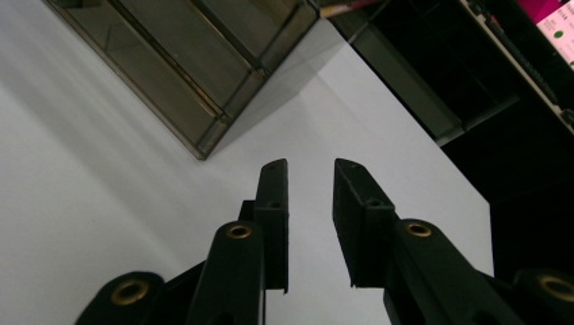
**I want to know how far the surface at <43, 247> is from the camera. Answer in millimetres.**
Around 111 millimetres.

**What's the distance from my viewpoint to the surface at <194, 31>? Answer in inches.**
It's 5.1 inches away.

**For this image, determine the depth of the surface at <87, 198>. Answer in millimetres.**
127 millimetres.

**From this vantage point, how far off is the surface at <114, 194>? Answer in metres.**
I'd estimate 0.134 metres.

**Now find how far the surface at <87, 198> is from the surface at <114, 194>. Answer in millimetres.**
Just about 11 millimetres.

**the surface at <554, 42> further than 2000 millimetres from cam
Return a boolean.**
false

